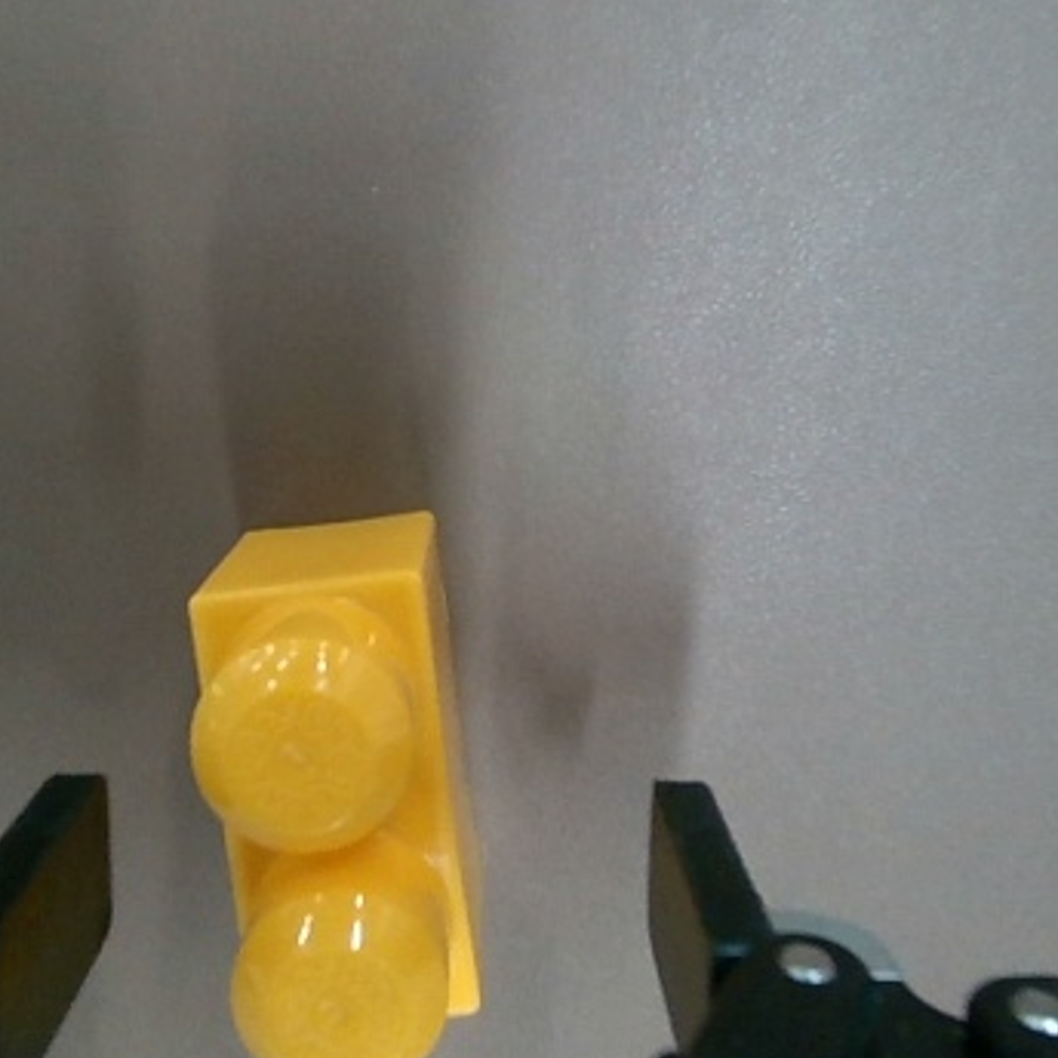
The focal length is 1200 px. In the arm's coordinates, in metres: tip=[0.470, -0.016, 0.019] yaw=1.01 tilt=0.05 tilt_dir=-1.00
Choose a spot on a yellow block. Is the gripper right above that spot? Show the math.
Yellow block: pixel (327, 724)
Spot straight below the gripper: (380, 827)
Gap right in the image ~ -0.003 m
Gap up in the image ~ 0.027 m
Image right, in the arm's axes = (cos(yaw), sin(yaw)) = (cos(1.01), sin(1.01)) = (0.532, 0.847)
Image up, in the arm's axes = (-sin(yaw), cos(yaw)) = (-0.847, 0.532)
Move = gap right * image right + gap up * image up = -0.003 * (0.532, 0.847) + 0.027 * (-0.847, 0.532) = (-0.024, 0.012) m
Goal = tip + move = (0.470, -0.016) + (-0.024, 0.012) = (0.446, -0.004) m
Length of the move = sqrt((-0.024)**2 + 0.012**2) = 0.027 m
Lined up (within 0.02 m)? 0.027 >= 0.02, so no
